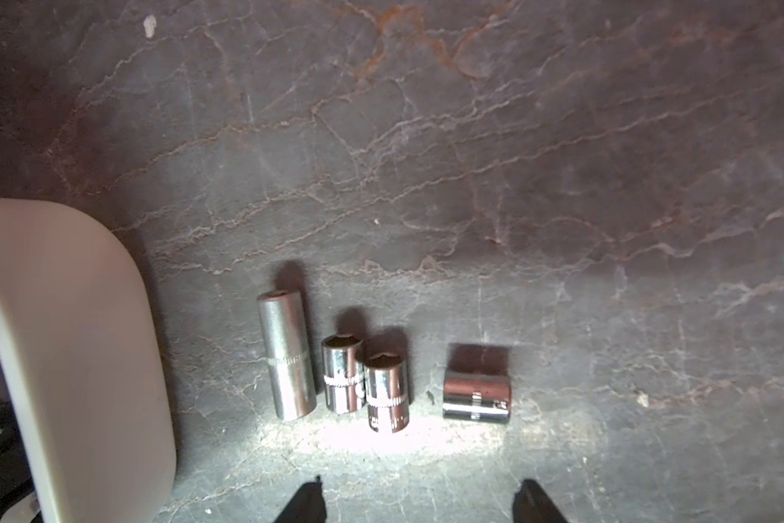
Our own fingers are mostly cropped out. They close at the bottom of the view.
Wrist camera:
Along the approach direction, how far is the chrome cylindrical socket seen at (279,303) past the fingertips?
around 6.8 cm
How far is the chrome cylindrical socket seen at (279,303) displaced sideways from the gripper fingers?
5.2 cm to the left
